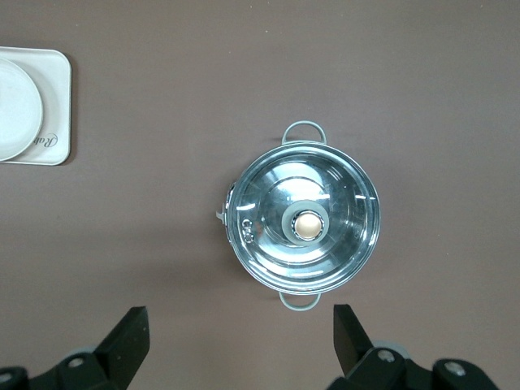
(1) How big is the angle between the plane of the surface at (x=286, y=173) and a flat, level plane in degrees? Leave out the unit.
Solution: 33
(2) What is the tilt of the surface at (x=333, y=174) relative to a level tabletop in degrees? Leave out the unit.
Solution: 67
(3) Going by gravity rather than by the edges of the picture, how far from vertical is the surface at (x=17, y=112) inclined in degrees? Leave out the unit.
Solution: 90
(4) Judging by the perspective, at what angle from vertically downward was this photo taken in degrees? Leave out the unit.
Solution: 3
